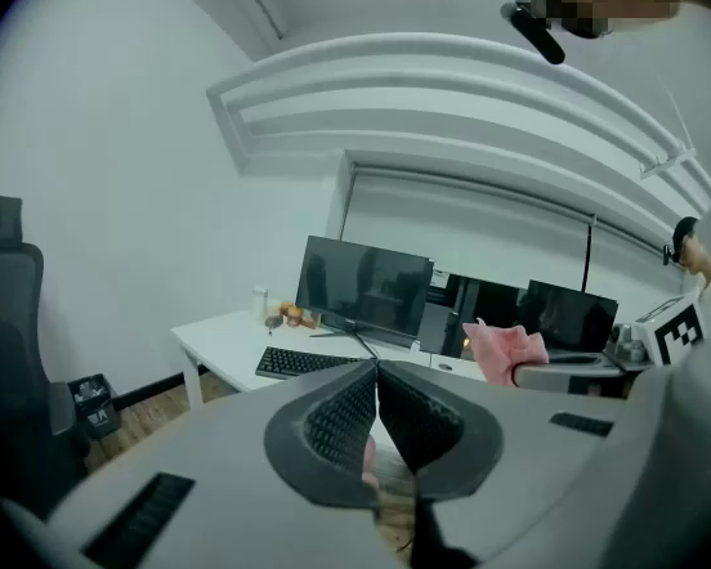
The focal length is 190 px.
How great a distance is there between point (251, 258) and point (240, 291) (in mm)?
267

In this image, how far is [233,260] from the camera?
1.329 m

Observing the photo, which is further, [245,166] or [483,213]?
[245,166]

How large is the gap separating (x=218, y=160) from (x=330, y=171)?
2.749 feet

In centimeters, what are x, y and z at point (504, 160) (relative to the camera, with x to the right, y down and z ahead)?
(83.6, -70.0, 78.6)

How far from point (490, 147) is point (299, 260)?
134.8 cm

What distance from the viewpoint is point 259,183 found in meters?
1.239

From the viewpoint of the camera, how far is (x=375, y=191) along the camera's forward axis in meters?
1.216

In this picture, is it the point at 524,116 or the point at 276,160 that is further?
the point at 276,160

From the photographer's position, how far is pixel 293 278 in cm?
120.2

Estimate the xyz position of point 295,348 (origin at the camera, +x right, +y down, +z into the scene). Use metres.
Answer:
(-0.249, 0.266, 0.786)

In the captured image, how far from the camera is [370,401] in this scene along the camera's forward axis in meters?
0.099

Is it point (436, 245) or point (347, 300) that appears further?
point (436, 245)

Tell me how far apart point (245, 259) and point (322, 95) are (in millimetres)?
1186

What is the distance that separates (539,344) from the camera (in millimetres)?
140

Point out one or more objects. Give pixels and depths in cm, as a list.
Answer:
- keyboard (303,363): 65.1 cm

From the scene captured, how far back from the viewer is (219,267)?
4.471 feet

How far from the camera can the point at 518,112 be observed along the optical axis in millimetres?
590
